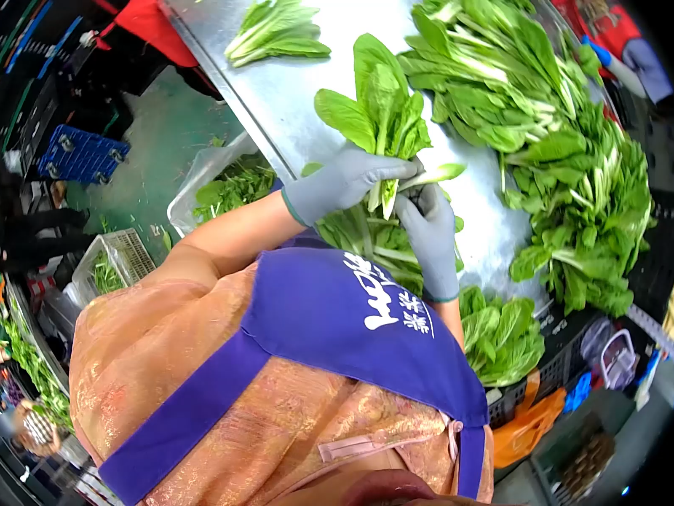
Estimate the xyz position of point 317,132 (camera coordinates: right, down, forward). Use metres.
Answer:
(-0.031, -0.221, 0.442)

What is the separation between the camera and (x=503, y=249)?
1.593ft

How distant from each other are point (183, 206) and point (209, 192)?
133 millimetres

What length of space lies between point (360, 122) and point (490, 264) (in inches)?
16.60

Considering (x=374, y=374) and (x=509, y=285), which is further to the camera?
(x=509, y=285)

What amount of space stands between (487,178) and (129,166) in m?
1.876

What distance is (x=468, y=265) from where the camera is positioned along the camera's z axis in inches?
19.43

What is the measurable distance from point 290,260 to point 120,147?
1790mm

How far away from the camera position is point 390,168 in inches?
10.98

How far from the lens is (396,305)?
0.851ft

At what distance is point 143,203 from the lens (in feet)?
4.248

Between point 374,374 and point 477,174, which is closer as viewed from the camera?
point 374,374

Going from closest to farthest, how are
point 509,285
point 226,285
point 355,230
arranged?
point 226,285 < point 355,230 < point 509,285

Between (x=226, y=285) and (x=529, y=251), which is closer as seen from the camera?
(x=226, y=285)

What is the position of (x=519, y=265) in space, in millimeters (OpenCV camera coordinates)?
(417, 28, 483)

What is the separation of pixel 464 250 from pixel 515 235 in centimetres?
14.4

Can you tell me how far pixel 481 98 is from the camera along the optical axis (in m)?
0.329

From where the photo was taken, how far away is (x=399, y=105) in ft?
0.841

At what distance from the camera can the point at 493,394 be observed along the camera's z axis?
1.400 ft

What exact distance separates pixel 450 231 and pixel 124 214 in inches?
73.79

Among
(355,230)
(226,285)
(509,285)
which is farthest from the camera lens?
(509,285)

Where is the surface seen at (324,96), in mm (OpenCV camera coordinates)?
(-10, -168, 243)

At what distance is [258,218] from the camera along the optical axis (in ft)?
0.988
